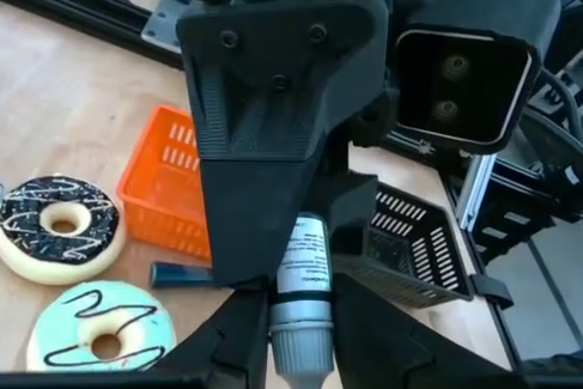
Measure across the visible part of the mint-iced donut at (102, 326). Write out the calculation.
Physical span ≈ 7.7 cm
Edges: (34, 327), (172, 324)
Span in pixels = √((172 - 34)² + (327 - 324)²) = 138 px
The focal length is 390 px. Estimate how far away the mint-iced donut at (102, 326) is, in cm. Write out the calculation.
Distance = focal length × physical span / span in pixels = 390 × 7.7 / 138 = 21.8 cm
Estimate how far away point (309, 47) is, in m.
0.10
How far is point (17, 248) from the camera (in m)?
0.24
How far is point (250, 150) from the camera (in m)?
0.10
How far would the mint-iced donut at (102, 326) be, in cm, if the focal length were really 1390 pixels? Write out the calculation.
Distance = focal length × physical span / span in pixels = 1390 × 7.7 / 138 = 77.6 cm
